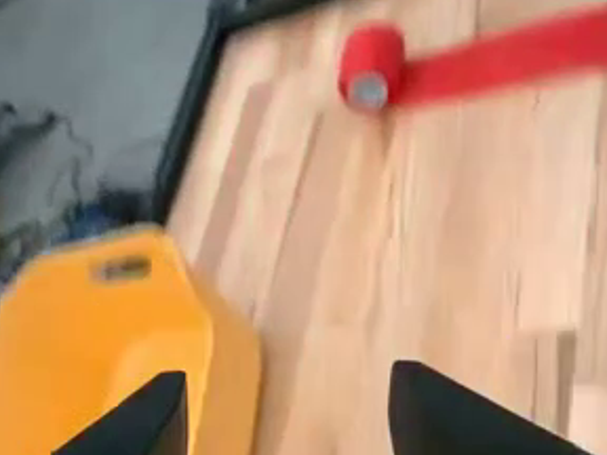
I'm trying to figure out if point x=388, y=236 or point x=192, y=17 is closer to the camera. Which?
point x=388, y=236

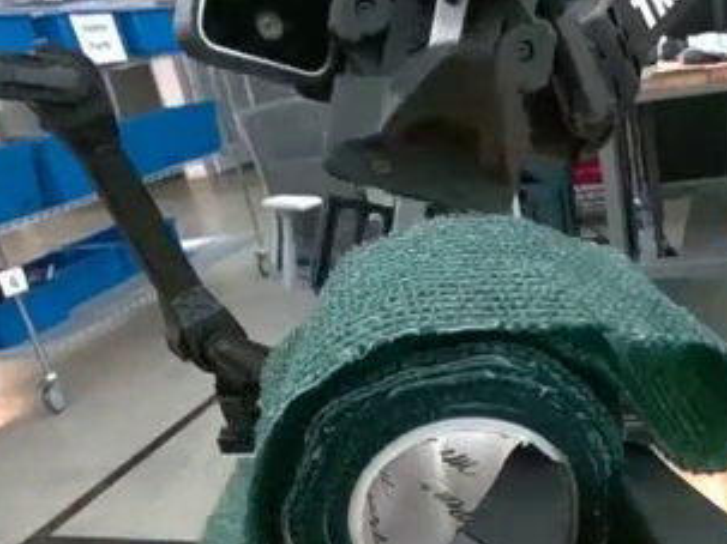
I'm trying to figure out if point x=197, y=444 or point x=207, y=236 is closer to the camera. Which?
point x=197, y=444

